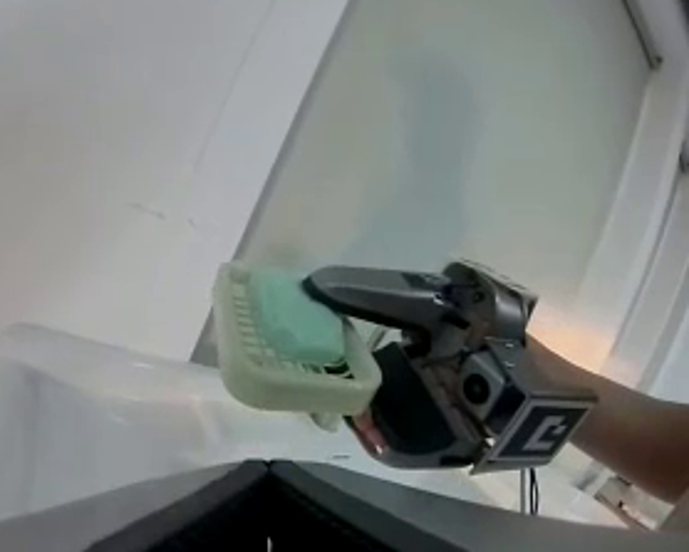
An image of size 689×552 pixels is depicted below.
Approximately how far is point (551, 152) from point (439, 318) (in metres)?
1.13

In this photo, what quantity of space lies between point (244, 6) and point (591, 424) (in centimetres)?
56.4

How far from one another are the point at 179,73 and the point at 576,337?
171.8cm

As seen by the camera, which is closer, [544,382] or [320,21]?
[544,382]

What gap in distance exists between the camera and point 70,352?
0.38 meters

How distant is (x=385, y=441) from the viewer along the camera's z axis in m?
0.22

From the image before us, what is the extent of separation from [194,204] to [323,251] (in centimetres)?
34.1

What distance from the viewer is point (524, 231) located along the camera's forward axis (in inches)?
44.44

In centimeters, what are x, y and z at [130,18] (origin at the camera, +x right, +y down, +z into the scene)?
(-23.3, -30.5, 33.4)

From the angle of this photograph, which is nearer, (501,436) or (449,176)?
(501,436)

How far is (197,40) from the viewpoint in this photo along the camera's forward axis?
0.39 m

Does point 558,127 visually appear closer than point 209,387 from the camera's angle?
No

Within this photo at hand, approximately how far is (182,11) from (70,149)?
8.49 inches

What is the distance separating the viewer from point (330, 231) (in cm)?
74.6

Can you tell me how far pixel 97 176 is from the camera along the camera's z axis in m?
0.37

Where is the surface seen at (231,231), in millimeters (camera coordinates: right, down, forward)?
(-150, -61, 484)

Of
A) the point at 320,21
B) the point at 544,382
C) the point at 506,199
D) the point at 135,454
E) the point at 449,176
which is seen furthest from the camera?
the point at 506,199

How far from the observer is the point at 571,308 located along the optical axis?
150.8cm

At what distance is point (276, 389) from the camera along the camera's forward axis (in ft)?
0.60

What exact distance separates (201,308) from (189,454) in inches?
7.82

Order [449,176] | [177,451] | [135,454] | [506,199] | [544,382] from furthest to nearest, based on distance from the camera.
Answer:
1. [506,199]
2. [449,176]
3. [177,451]
4. [135,454]
5. [544,382]

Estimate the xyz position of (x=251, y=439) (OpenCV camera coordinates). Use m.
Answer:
(-0.126, 0.236, 0.494)

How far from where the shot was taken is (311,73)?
0.47m
